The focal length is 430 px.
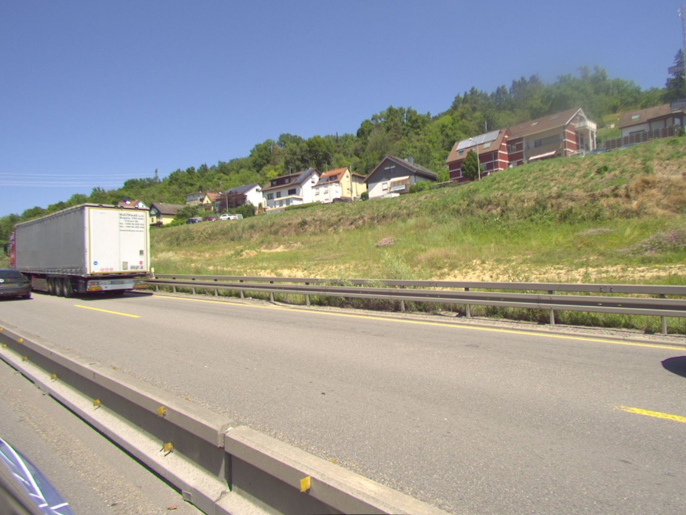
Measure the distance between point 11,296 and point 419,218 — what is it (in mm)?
35725

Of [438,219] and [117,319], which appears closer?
[117,319]

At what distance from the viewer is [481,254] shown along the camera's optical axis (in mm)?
24387

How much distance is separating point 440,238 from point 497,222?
177 inches

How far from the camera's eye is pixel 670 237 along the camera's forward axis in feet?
53.2

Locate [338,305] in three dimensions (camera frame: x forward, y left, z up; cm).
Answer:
(1329, 11, -145)

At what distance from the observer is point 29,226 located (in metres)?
24.8

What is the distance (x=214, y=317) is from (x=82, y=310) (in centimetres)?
611

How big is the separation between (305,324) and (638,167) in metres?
28.5

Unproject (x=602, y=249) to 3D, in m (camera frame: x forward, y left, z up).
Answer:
(18.25, -11.39, 0.32)

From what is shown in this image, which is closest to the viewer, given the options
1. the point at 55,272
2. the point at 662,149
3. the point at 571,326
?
the point at 571,326

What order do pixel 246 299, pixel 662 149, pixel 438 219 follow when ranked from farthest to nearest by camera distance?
1. pixel 438 219
2. pixel 662 149
3. pixel 246 299

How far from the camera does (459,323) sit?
9436 mm

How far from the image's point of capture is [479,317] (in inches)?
400

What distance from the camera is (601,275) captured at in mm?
11939

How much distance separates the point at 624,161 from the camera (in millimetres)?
29588

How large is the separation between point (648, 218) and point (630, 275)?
10.2 meters

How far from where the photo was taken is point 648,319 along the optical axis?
8.13 metres

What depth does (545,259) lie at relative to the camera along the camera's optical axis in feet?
61.9

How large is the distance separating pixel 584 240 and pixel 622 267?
18.7 feet

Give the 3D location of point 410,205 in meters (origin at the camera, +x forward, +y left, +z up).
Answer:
(51.57, -8.24, 6.14)

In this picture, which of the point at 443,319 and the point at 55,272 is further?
the point at 55,272

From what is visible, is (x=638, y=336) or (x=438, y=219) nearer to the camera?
(x=638, y=336)
